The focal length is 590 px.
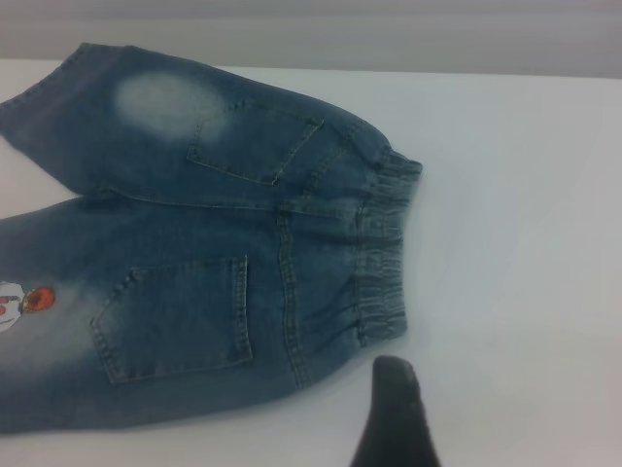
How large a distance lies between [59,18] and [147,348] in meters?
0.548

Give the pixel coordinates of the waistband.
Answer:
[381,258]

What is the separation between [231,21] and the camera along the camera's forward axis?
29.80 inches

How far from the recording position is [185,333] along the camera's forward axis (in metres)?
0.498

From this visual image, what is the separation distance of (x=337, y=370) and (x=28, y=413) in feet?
0.805

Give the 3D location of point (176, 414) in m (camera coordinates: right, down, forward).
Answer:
(-0.100, 0.137, 0.461)

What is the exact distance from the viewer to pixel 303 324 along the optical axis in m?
0.492

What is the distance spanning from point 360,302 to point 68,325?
0.823ft

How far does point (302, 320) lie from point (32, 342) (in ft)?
0.751

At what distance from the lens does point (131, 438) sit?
457mm

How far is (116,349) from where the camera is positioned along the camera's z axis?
492mm

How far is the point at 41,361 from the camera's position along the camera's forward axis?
49.1 centimetres

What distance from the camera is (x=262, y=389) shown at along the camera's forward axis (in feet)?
1.530

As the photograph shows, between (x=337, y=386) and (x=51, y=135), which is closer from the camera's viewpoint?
(x=337, y=386)

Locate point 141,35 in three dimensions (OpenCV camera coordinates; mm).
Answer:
(-222, -274, 805)

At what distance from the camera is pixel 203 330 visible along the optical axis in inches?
19.58

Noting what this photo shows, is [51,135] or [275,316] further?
[51,135]
